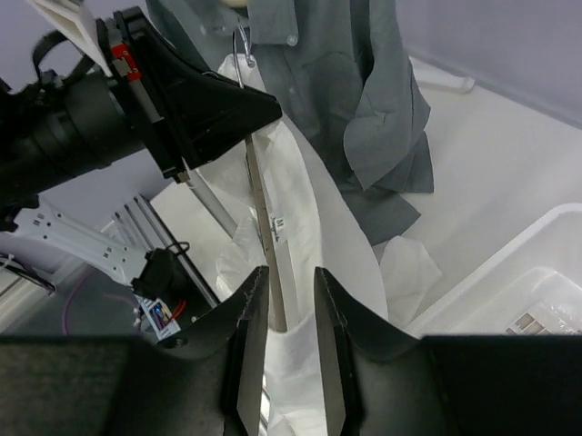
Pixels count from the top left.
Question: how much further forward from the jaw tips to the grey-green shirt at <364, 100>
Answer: 324 millimeters

